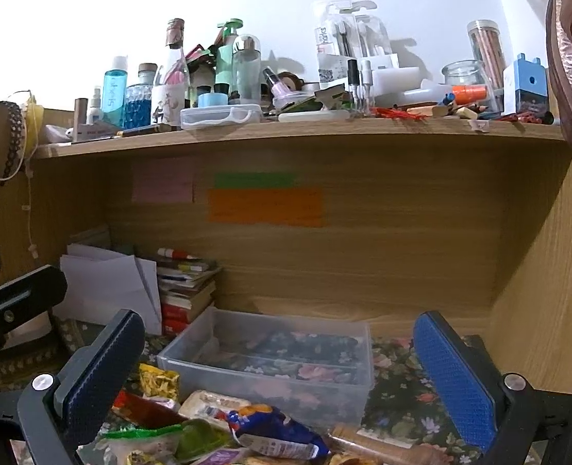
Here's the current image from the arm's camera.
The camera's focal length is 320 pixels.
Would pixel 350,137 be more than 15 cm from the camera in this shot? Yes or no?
Yes
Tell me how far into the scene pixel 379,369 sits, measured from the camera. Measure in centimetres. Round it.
44 cm
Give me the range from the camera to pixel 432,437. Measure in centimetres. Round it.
28 cm
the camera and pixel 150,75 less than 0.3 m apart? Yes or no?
No
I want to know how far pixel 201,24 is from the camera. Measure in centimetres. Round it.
52 cm
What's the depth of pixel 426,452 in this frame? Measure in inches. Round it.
9 in
